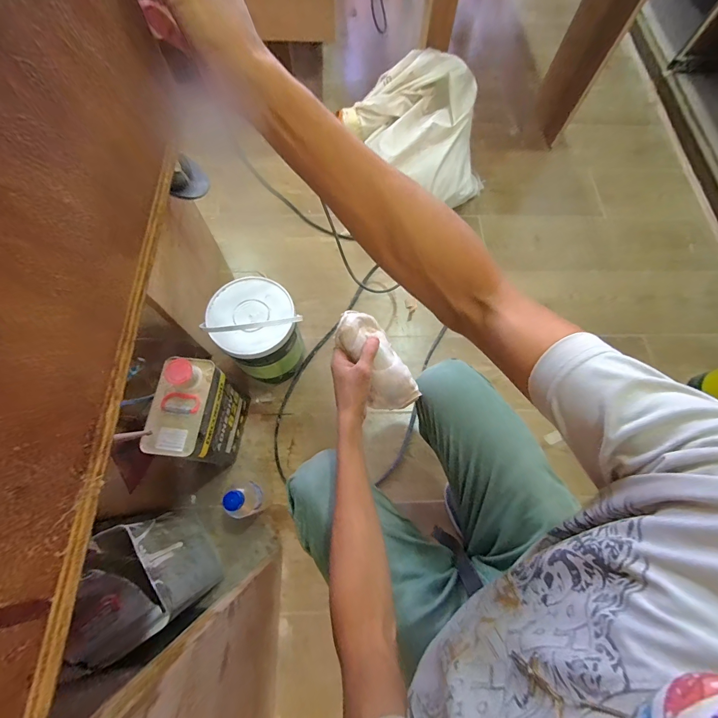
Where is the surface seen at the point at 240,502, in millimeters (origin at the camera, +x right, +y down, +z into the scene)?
(-200, 242, 570)

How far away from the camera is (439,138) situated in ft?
2.827

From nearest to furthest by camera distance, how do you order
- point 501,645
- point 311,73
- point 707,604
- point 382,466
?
point 707,604 < point 501,645 < point 382,466 < point 311,73

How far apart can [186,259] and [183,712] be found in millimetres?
725

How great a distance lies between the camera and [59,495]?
0.184 meters

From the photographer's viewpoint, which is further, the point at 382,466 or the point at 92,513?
the point at 382,466

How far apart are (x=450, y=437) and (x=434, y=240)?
31.1 cm

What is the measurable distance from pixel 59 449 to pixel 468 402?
0.443 meters

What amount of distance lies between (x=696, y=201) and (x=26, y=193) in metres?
1.667

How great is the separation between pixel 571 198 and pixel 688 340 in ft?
1.782

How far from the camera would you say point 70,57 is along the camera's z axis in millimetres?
198

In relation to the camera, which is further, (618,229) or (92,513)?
(618,229)

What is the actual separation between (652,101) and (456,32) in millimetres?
862

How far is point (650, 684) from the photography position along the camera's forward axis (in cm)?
15.4

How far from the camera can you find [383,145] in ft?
2.802

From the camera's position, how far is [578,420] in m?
0.231

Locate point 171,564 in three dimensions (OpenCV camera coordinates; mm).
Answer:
(-310, 339, 557)

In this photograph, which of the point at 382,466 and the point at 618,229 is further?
the point at 618,229

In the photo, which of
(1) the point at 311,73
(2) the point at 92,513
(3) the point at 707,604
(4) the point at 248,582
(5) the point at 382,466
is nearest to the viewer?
(3) the point at 707,604

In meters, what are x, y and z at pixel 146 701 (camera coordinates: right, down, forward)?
(-0.146, 0.236, 0.232)

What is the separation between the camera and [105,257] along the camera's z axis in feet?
0.728

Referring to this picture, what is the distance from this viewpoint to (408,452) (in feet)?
2.624

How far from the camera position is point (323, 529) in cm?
45.9
